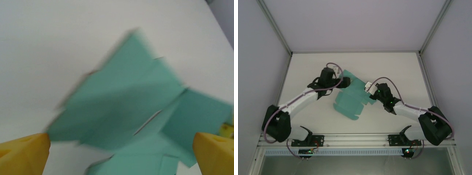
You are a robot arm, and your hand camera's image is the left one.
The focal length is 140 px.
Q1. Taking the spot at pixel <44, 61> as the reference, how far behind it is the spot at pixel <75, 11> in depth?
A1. The gap is 6.7 centimeters.

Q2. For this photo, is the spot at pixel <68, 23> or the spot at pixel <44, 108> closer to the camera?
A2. The spot at pixel <44, 108>, I think.

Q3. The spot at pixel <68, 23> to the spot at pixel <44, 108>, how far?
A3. Best guess: 18.4 centimeters.

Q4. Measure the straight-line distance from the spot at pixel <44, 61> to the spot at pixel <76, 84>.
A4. Estimated: 6.9 centimeters.

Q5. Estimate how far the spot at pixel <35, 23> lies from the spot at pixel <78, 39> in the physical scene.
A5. Around 8.4 centimeters, point to point.

